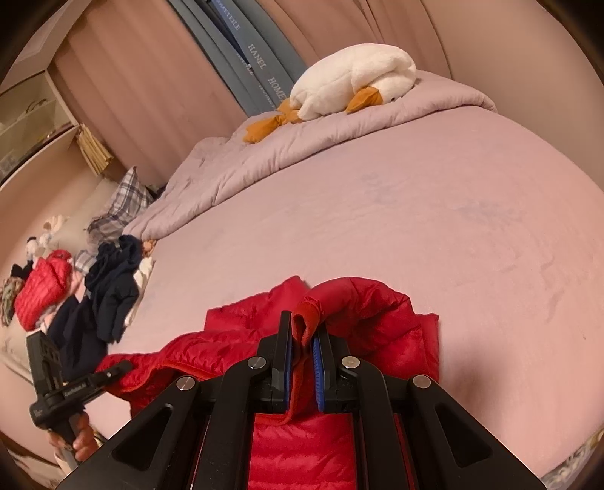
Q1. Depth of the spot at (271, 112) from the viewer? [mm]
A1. about 1145 mm

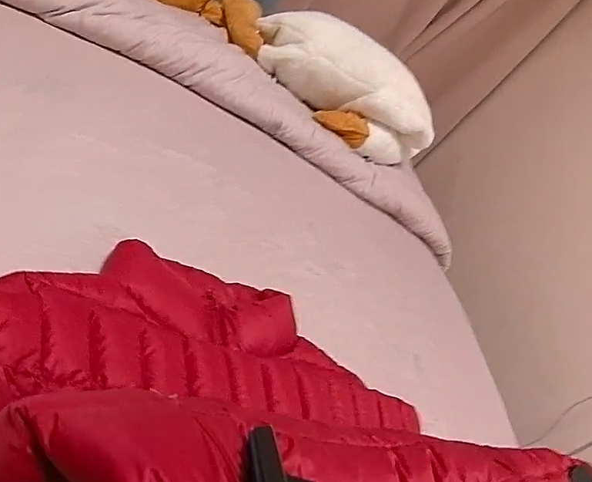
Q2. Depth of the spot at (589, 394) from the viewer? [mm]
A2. about 1024 mm

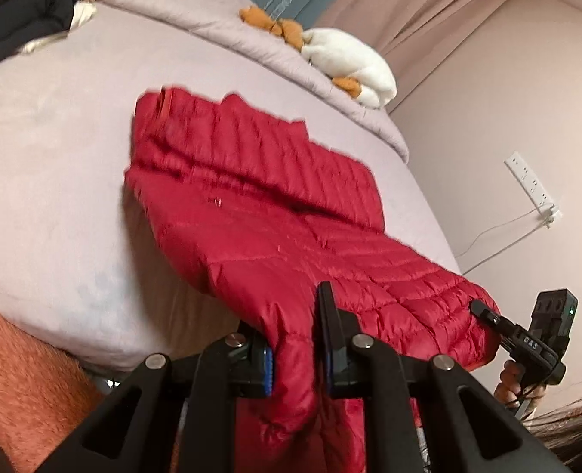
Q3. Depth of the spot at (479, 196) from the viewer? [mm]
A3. about 1050 mm

